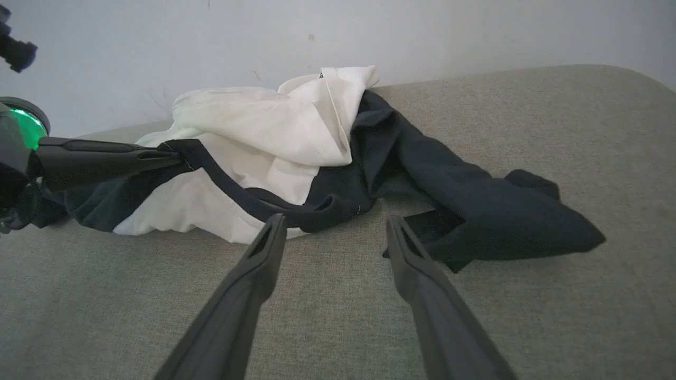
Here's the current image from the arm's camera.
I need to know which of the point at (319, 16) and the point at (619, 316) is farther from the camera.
The point at (319, 16)
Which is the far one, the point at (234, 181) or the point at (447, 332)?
The point at (234, 181)
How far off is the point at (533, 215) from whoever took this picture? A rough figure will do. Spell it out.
One hundred thirty-one millimetres
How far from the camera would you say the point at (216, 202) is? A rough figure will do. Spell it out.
Two hundred seven millimetres
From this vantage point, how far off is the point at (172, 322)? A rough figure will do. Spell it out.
One hundred seventy-eight millimetres
